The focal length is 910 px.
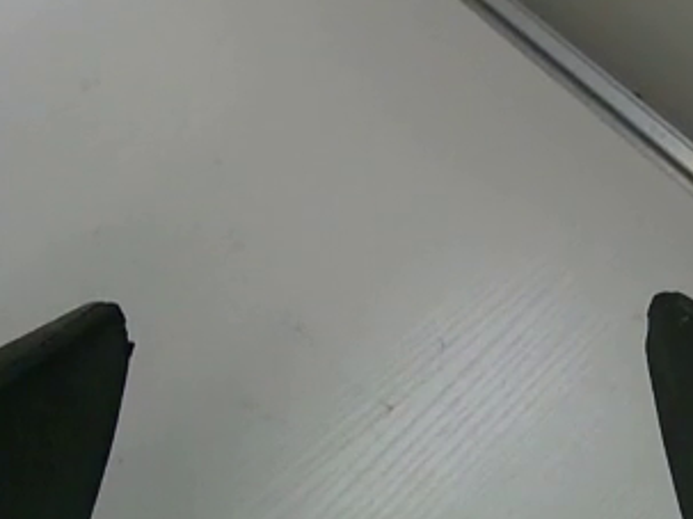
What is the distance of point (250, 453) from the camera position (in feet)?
1.355

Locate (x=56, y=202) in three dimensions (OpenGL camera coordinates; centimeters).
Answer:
(-14.9, 3.0, -47.7)

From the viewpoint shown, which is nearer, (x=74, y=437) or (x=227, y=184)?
(x=74, y=437)

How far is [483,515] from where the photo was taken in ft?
1.274

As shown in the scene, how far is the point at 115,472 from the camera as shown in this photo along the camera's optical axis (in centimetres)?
41.9

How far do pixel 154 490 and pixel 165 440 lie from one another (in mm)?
22

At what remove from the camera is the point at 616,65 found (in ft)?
1.706

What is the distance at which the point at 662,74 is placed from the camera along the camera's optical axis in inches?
19.39

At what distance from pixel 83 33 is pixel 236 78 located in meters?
0.099

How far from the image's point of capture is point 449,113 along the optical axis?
46.5 cm

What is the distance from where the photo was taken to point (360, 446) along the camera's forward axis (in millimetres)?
407

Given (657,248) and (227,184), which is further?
(227,184)

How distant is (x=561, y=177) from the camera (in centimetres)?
44.2

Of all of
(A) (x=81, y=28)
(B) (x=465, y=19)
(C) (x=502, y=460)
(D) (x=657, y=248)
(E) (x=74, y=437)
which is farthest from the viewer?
(A) (x=81, y=28)

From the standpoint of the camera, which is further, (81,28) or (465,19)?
(81,28)

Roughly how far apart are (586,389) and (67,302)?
0.251m

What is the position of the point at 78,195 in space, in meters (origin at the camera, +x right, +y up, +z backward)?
(-0.137, 0.034, -0.477)

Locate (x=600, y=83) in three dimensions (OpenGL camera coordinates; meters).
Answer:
(0.135, 0.093, -0.465)

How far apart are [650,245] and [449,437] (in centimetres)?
13.2

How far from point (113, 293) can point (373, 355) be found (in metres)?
0.133

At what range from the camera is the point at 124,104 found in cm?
49.5

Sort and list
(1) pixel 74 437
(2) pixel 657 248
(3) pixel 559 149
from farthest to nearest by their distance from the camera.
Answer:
(3) pixel 559 149
(2) pixel 657 248
(1) pixel 74 437

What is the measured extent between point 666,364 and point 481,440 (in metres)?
0.273
